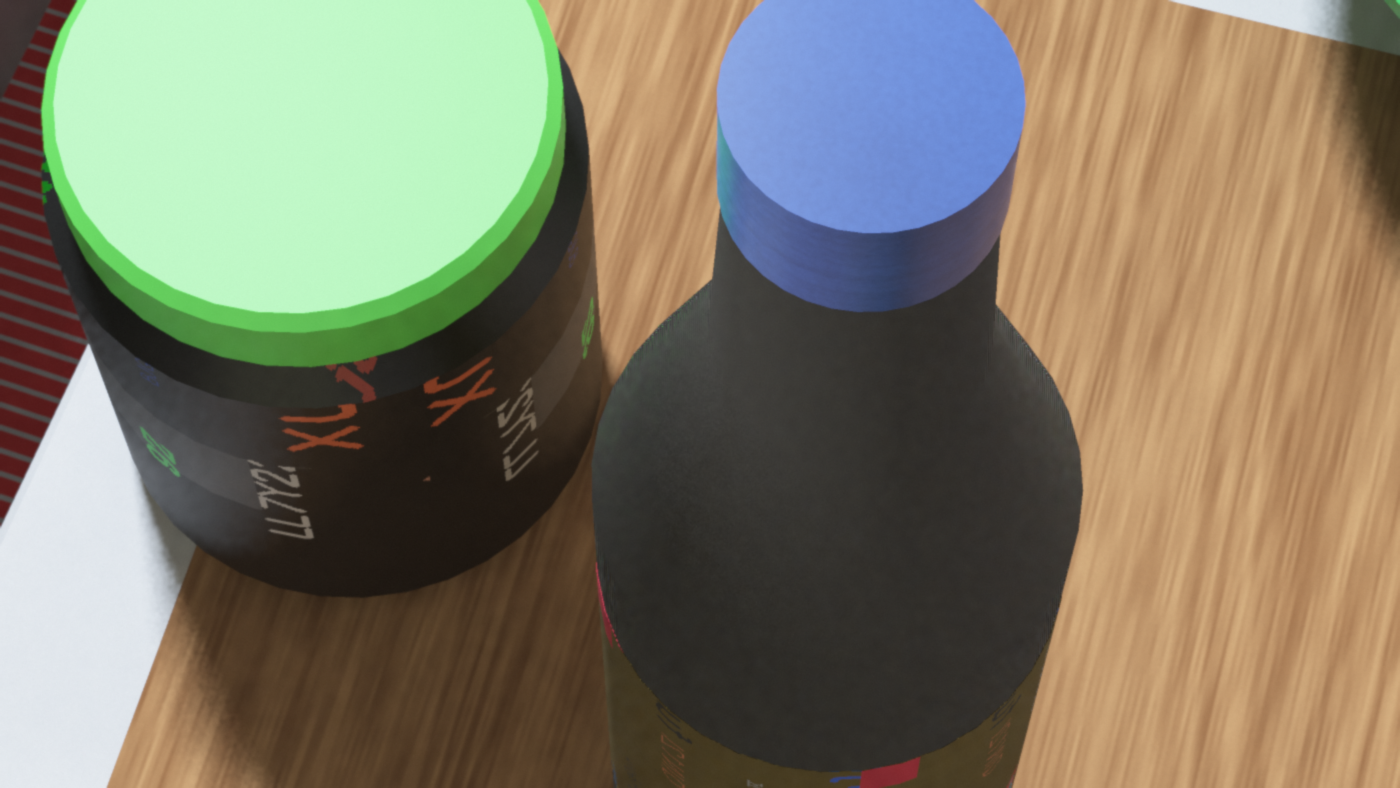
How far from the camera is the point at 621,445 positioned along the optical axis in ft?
1.332

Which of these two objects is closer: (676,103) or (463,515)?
(463,515)

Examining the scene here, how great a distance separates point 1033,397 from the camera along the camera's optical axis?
1.300 ft

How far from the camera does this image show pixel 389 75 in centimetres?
48.4

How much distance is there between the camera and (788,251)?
1.096 ft

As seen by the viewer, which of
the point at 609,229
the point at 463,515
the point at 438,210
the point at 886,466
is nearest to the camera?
the point at 886,466

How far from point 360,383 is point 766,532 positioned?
11.5cm

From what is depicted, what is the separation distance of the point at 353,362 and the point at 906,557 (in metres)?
0.123

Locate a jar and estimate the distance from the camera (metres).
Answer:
[331,273], 0.471 metres

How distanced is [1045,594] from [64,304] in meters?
0.897

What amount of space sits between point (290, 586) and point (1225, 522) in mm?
154

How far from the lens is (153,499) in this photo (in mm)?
565

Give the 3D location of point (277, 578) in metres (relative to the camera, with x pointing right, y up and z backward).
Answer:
(-0.068, -0.030, -0.548)

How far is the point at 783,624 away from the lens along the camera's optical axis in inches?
15.51

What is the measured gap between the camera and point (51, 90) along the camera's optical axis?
0.484 m

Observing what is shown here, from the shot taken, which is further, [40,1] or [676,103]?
[40,1]

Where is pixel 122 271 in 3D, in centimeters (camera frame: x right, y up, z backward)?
(-8.0, 1.7, -47.3)

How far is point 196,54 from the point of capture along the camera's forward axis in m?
0.486
